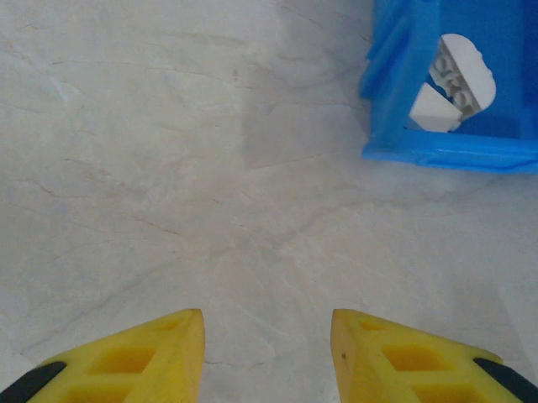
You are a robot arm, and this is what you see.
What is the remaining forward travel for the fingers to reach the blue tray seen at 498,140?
14.5 centimeters

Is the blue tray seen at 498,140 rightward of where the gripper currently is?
yes

